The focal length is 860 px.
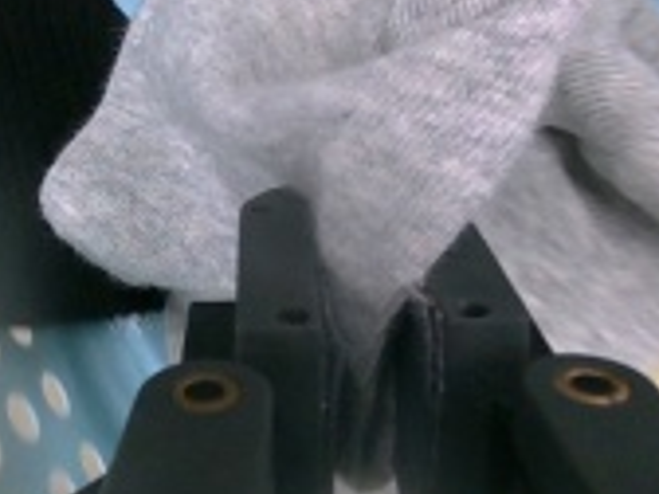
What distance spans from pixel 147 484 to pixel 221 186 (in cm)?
6.3

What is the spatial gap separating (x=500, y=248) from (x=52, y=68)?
91mm

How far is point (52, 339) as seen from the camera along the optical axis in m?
0.17

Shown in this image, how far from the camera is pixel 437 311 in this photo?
0.266ft

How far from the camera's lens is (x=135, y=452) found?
0.06 meters

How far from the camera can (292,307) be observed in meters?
0.08

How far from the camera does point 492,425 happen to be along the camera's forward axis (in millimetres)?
80

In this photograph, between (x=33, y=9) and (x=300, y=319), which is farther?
(x=33, y=9)

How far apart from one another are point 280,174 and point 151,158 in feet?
0.07

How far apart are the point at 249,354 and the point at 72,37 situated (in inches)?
4.25

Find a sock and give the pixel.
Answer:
(421, 68)

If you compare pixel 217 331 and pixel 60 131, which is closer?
pixel 217 331

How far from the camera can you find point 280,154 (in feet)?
0.36

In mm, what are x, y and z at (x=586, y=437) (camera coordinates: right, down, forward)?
(19, 14, 66)

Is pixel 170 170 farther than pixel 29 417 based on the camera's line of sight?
No

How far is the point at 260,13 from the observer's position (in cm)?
11.4

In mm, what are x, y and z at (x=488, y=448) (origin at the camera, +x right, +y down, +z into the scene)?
(14, 18, 80)

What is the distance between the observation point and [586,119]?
0.14 m
